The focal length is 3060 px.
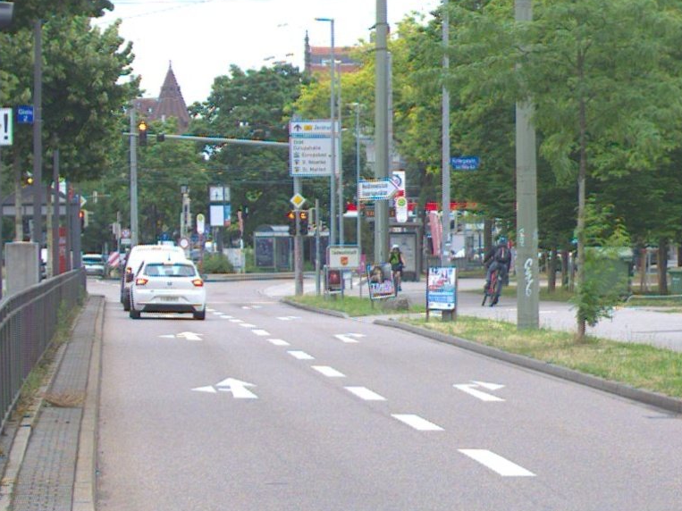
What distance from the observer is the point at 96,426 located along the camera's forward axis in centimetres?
2356

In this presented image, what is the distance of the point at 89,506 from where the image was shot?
18244mm

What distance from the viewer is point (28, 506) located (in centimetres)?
1821

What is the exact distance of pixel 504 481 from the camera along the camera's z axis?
2048cm

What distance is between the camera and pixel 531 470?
21.6 meters

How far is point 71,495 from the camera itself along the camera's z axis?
18.7m
